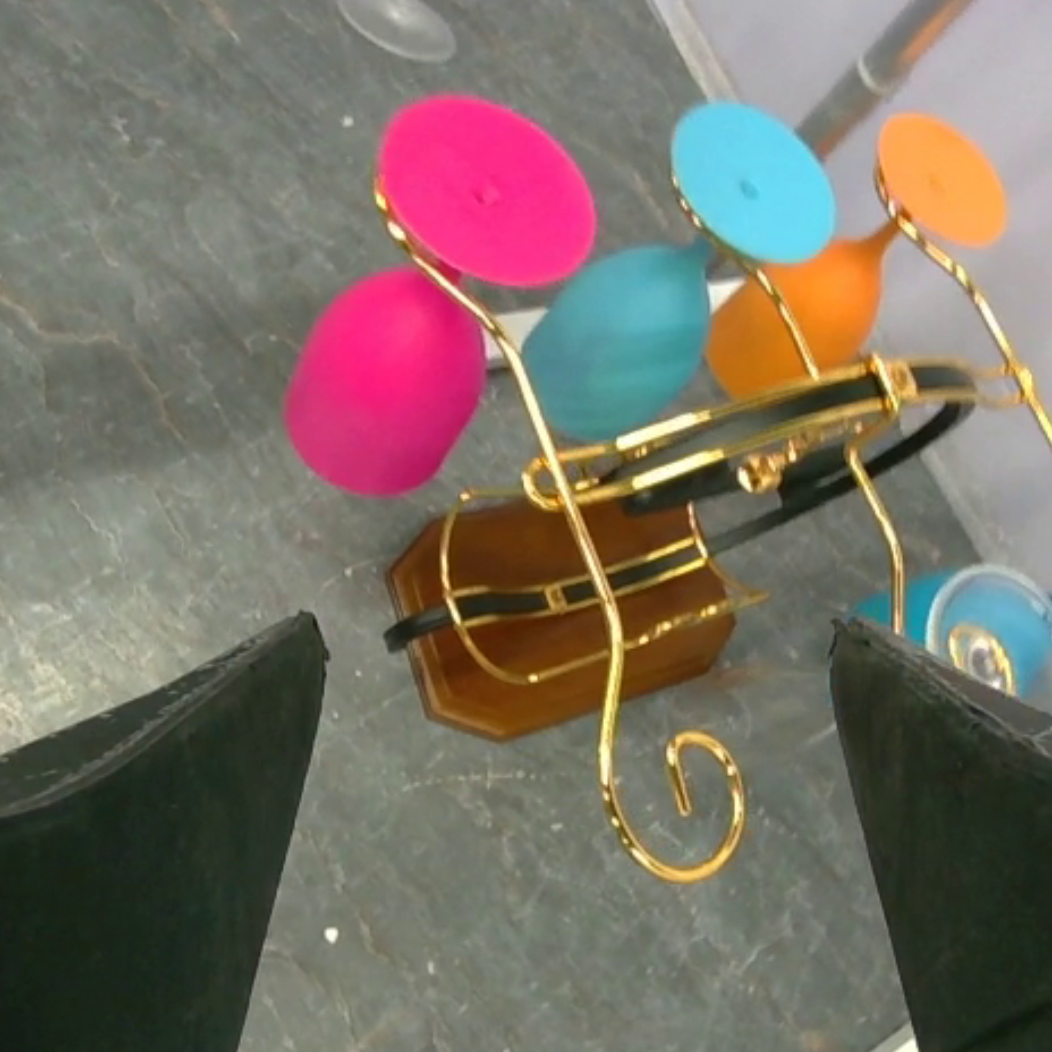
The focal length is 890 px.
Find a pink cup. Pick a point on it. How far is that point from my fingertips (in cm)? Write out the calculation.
Where the fingertips would meet: pixel (573, 642), depth ≈ 14.9 cm
Pink cup: pixel (386, 391), depth ≈ 35.3 cm
Forward = object depth - fingertip depth = 35.3 - 14.9 = 20.4 cm
Right of the fingertips ≈ -7.7 cm
Down from the fingertips ≈ -7.7 cm
Distance = sqrt(forward^2 + right^2 + down^2) = sqrt(20.4^2 + (-7.7)^2 + (-7.7)^2) = 23.1 cm
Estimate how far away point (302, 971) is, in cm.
44.0
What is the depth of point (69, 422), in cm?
49.1
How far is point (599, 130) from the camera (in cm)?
71.7
